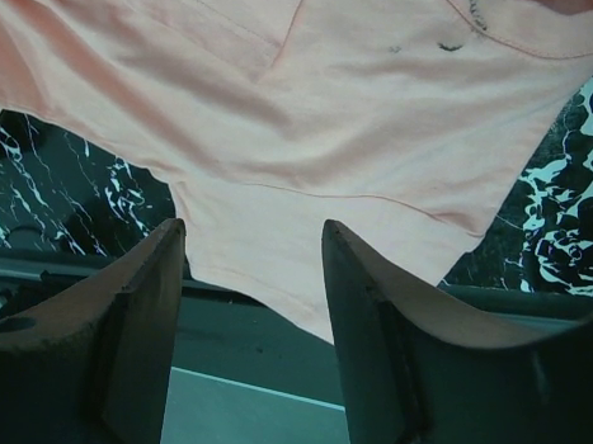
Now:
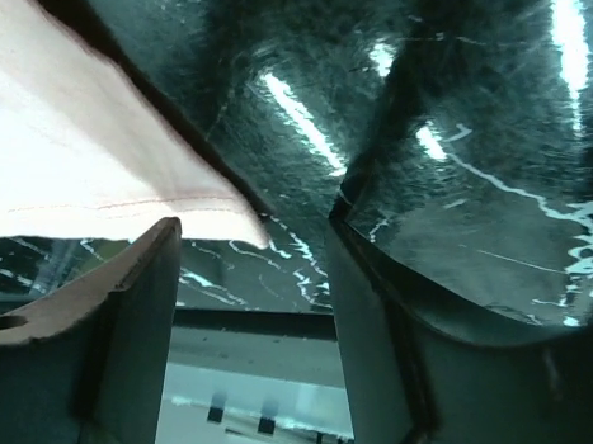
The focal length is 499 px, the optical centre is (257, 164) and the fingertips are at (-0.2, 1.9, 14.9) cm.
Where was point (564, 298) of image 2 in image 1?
[521, 257]
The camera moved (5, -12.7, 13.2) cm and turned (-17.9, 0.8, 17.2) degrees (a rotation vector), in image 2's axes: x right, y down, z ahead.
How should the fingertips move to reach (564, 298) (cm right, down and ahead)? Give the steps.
Same point in image 1: (521, 257)
Lens distortion: small
Corrected for the turn = (521, 257) rotated by (17.9, -0.8, -17.2) degrees = (508, 20)
Parallax in y = 20 - 298 = -278 px
Pixels from centre = 20 - 164 = -144 px
Depth = (focal length × move down - pixels from centre × move ahead) / parallax = (499 × (-12.7) - (-144) × 13.2) / (-278) = (-6337.3 - (-1900.8)) / (-278) = -4436.5 / (-278) = 16.0 cm
Right of the camera ≈ 10.0 cm
Down from the camera ≈ 4.4 cm
From the fingertips = (right, down, depth) - fingertips = (10.0, 4.4, 16.0) - (-0.2, 1.9, 14.9) = (10.2, 2.5, 1.1) cm
Between the fingers? no
